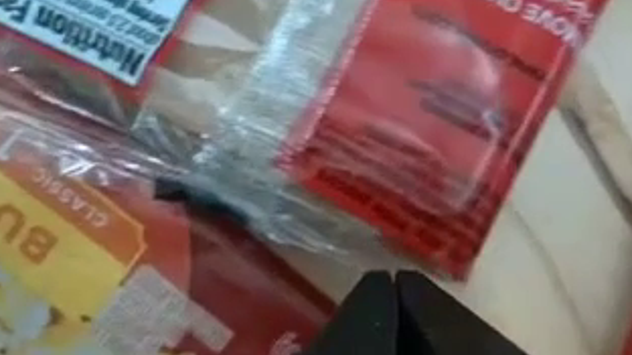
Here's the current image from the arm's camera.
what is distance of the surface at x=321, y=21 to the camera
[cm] Close to 10.9 cm.
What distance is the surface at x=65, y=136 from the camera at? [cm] It's about 11.9 cm away.
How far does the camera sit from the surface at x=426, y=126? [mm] Somewhere near 107 mm.
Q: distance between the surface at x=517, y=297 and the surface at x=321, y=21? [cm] Straight line: 6.2 cm.
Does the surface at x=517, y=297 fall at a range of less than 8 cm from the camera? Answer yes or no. no
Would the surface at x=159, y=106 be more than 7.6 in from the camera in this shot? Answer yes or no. no
